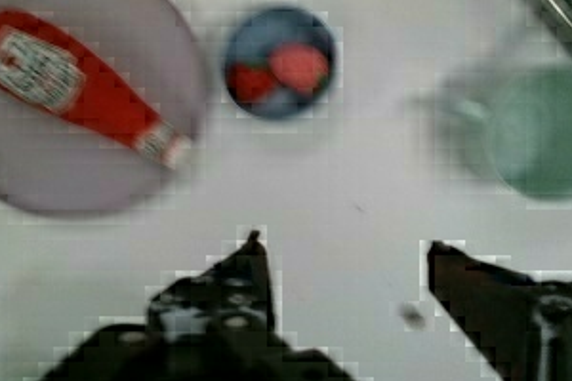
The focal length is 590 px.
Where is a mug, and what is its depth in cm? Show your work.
Position in the image: (553, 130)
Opposite edges: (518, 73), (571, 195)
Size in the image = sqrt((571 - 518)^2 + (195 - 73)^2) = 133 px
Actual size ≈ 13.0 cm
Distance = focal length * actual size / size in the image = 590 * 13.0 / 133 = 57.7 cm
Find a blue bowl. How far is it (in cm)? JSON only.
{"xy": [267, 31], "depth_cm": 58.8}
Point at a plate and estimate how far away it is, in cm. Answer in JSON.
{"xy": [42, 168], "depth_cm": 57.9}
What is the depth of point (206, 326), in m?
0.110
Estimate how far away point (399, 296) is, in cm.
58.7
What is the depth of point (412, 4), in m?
0.595
